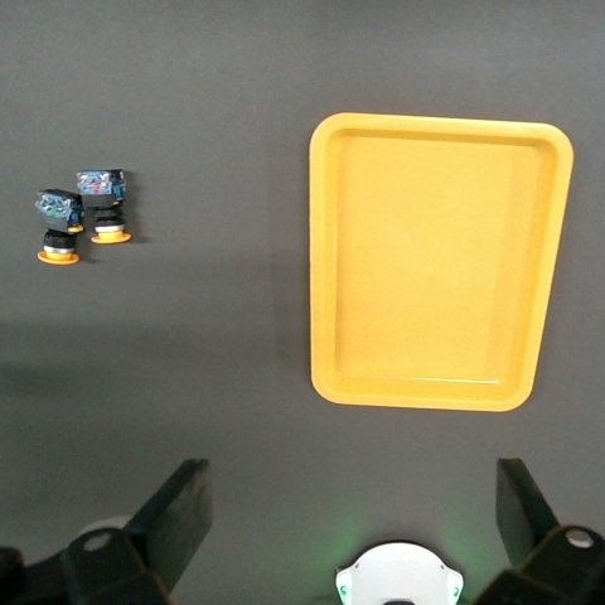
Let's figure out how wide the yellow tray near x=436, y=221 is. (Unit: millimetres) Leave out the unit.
263

